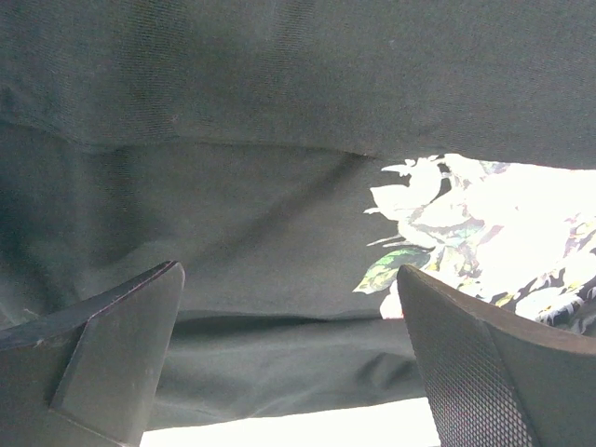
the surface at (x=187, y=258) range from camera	17.0 cm
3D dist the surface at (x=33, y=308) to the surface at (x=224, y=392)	13.3 cm
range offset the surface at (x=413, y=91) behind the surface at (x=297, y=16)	2.5 cm
